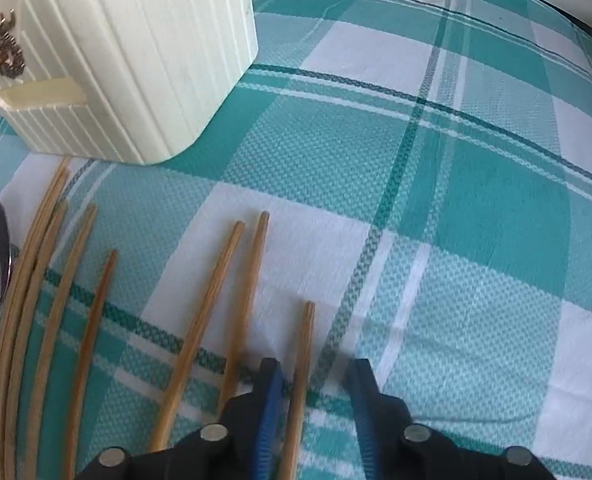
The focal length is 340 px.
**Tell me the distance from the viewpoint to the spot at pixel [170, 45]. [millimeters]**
123 mm

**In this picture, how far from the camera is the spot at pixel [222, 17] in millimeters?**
149 mm

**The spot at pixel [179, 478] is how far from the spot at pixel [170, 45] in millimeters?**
153 mm

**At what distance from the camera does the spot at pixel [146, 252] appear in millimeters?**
147 mm

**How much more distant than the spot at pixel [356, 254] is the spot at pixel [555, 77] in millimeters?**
65 mm

